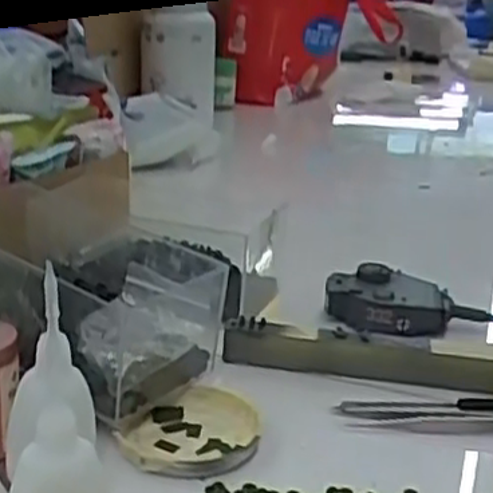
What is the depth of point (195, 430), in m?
0.472
